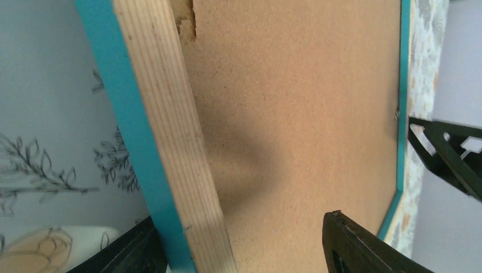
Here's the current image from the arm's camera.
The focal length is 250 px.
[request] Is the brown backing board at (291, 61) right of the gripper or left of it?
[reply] Right
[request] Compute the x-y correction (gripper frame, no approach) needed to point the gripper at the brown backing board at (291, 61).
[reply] Right by 2.6cm, up by 5.0cm
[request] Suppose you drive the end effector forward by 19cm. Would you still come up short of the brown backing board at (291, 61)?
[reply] No
